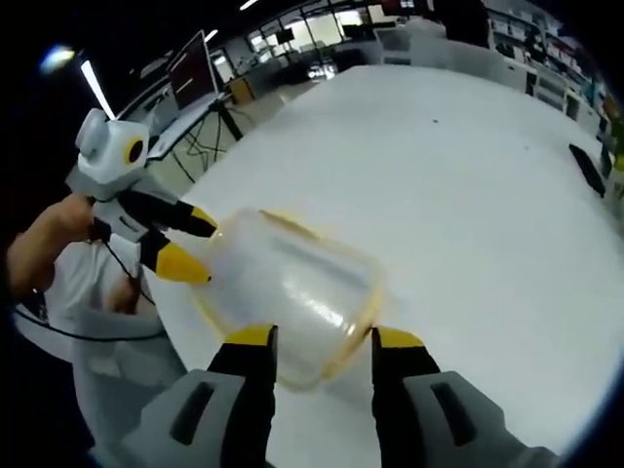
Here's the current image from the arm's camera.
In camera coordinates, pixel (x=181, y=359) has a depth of 21 centimeters.
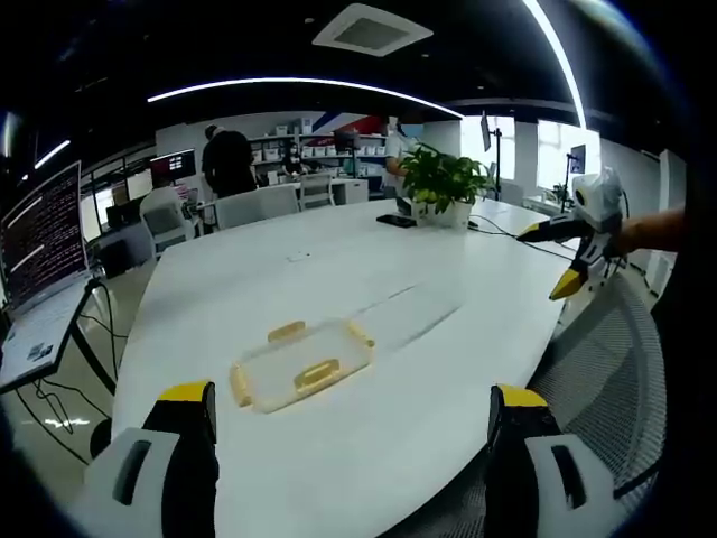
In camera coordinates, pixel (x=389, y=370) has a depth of 29 centimeters.
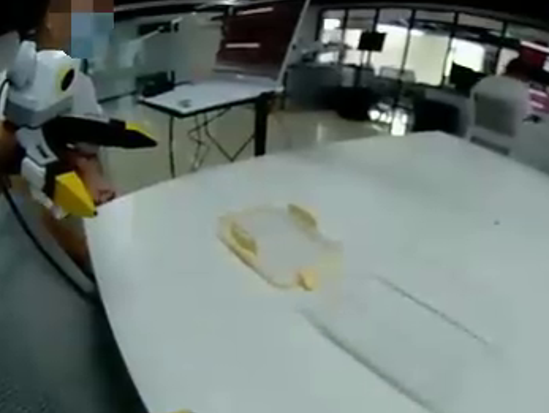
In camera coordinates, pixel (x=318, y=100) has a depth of 499 centimeters.
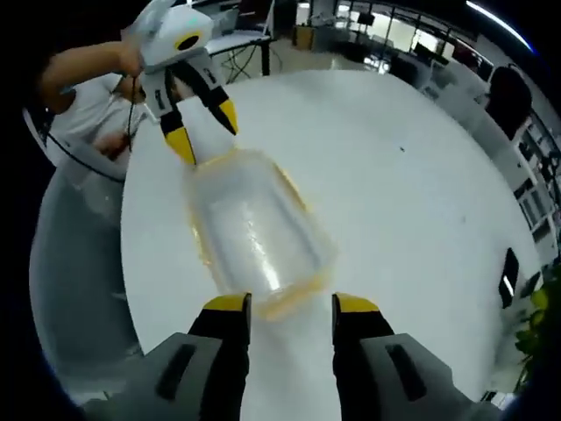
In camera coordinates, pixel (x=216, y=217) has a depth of 25 centimeters.
